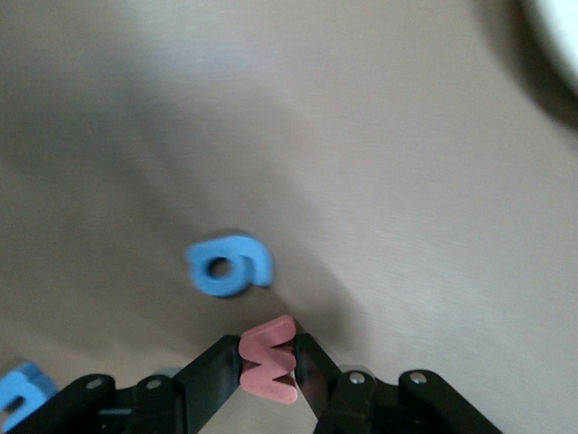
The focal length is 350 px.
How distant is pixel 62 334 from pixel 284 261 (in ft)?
0.34

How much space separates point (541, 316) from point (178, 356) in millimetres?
169

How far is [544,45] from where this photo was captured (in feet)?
0.50

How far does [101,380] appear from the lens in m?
0.10

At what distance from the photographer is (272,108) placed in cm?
15.2

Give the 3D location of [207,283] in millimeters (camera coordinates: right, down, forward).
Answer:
(-35, 28, 148)

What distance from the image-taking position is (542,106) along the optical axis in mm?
155

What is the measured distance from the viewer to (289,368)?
14.0cm

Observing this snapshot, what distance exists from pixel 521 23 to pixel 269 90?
114mm

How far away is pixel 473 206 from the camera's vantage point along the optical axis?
15.7cm

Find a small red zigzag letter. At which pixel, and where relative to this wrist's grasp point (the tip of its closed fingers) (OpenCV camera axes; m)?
[269, 367], offset (0.002, 0.000, -0.025)

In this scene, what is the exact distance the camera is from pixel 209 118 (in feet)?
0.50

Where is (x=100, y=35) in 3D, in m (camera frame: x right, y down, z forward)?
(-0.081, -0.078, 0.148)

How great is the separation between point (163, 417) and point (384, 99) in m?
0.14

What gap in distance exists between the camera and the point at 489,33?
0.15 meters
